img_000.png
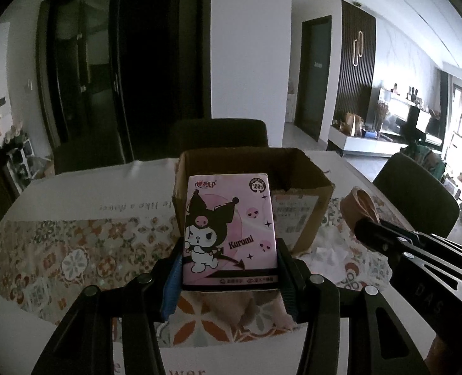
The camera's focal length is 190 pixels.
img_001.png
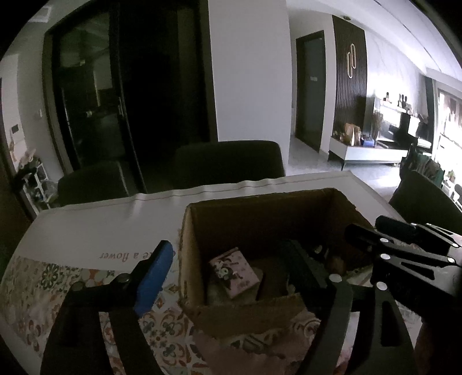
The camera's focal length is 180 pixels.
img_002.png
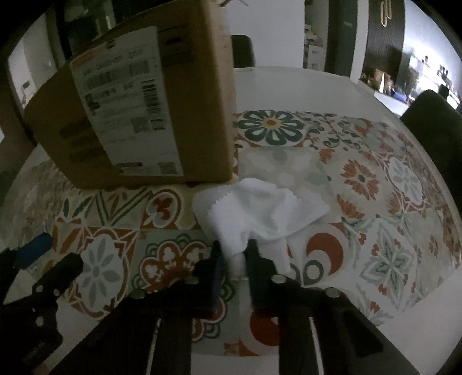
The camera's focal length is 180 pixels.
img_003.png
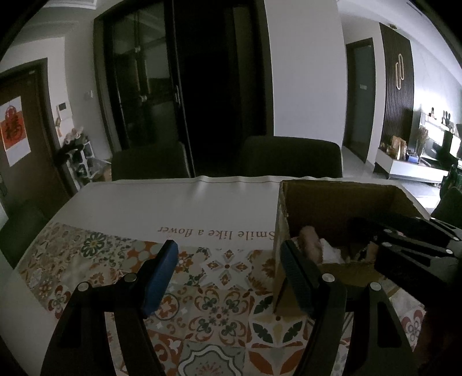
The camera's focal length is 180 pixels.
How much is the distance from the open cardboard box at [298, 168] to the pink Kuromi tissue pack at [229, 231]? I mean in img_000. About 30.8 cm
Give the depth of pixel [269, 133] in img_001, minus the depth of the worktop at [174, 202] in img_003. 82.9 cm
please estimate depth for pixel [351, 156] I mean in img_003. About 253.3 cm
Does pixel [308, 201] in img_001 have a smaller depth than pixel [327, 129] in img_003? Yes
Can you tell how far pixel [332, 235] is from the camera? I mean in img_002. About 12.9 cm
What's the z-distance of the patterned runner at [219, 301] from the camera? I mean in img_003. About 25.3 cm
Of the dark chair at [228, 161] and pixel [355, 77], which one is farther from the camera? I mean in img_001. Pixel [355, 77]
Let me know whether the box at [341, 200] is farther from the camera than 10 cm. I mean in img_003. Yes
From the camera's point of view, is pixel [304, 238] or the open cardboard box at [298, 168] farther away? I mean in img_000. The open cardboard box at [298, 168]
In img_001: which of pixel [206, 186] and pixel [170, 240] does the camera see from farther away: Pixel [206, 186]
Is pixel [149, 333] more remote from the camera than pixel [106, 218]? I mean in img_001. No
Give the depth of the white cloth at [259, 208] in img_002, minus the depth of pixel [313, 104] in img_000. -276.9 cm
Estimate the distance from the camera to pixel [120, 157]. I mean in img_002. About 13.6 cm
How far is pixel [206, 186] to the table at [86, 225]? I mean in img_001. About 42.1 cm
